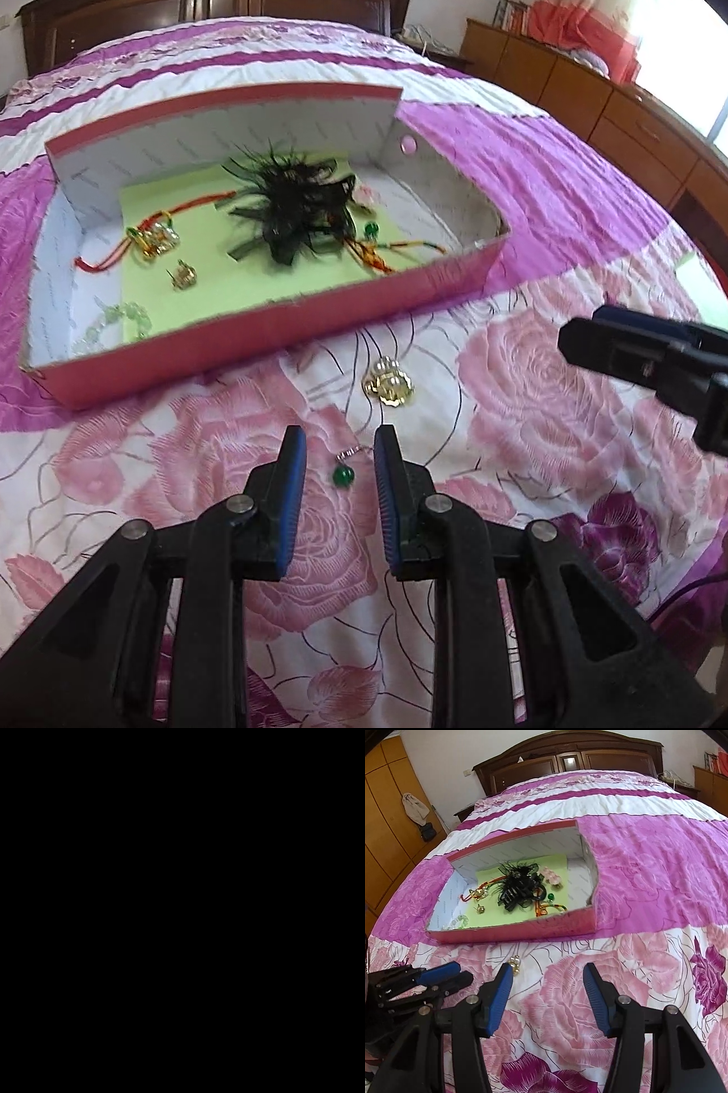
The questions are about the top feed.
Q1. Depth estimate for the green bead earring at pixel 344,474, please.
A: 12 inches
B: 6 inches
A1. B

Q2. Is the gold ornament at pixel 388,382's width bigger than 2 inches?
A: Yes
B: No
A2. B

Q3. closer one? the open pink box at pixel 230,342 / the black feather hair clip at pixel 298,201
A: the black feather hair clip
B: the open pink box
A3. B

